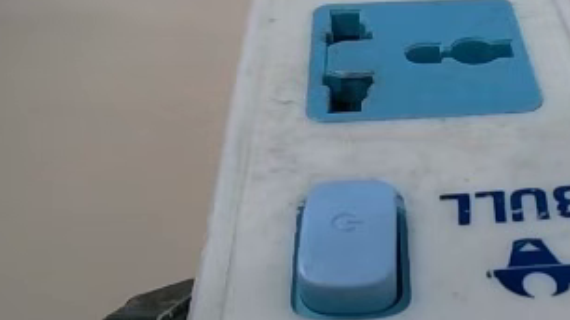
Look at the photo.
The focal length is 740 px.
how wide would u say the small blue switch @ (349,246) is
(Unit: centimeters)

About 1.1 cm

